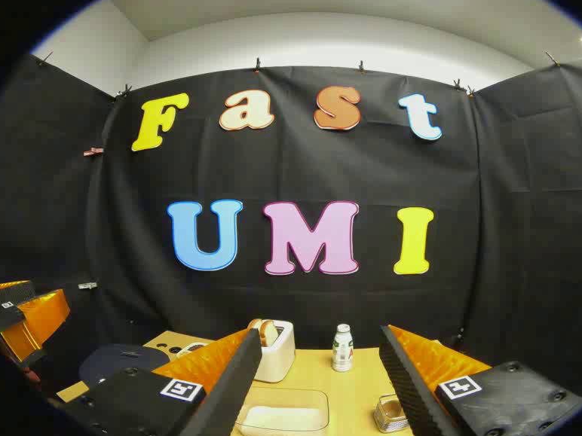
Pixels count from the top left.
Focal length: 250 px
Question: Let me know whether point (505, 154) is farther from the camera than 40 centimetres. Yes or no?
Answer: Yes.

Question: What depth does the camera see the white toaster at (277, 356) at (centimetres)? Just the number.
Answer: 58.1

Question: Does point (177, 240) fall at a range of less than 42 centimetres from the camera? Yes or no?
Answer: No.

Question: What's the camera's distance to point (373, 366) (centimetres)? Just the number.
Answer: 63.0

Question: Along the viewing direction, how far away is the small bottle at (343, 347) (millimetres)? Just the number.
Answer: 616

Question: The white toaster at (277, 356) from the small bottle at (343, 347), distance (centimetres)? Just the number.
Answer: 19.8

